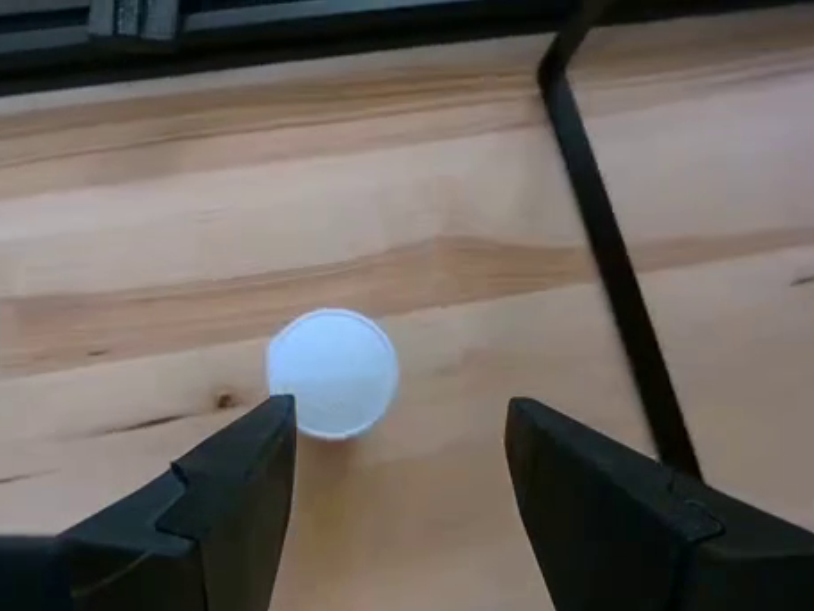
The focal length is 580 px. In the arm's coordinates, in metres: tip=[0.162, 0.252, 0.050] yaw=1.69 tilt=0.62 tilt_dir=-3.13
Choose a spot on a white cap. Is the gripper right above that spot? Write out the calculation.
White cap: at (332, 365)
Where the gripper would land: (375, 447)
Error right in the picture ≈ -0.015 m
Error up in the picture ≈ 0.012 m
Picture right, in the arm's axes = (cos(yaw), sin(yaw)) = (cos(1.69), sin(1.69)) = (-0.119, 0.993)
Picture up, in the arm's axes = (-sin(yaw), cos(yaw)) = (-0.993, -0.119)
Move = error right × picture right + error up × picture up = -0.015 × (-0.119, 0.993) + 0.012 × (-0.993, -0.119) = (-0.010, -0.016) m
Target = tip + move = (0.162, 0.252) + (-0.010, -0.016) = (0.152, 0.236) m
Length of the move = √((-0.010)² + (-0.016)²) = 0.019 m
Lined up (within 0.02 m)? 0.019 < 0.02, so yes
